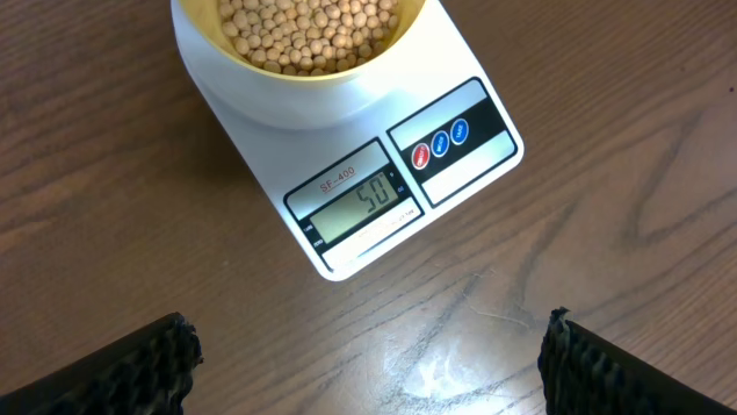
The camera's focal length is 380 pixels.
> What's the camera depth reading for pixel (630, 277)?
approx. 25.3 cm
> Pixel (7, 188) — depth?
approx. 22.9 cm
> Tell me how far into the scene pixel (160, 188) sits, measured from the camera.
approx. 23.5 cm
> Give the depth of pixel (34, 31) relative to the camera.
approx. 23.4 cm
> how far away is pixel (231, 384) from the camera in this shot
approx. 23.3 cm
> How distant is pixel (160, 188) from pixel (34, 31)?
approx. 12.4 cm
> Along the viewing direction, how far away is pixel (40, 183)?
approx. 23.0 cm
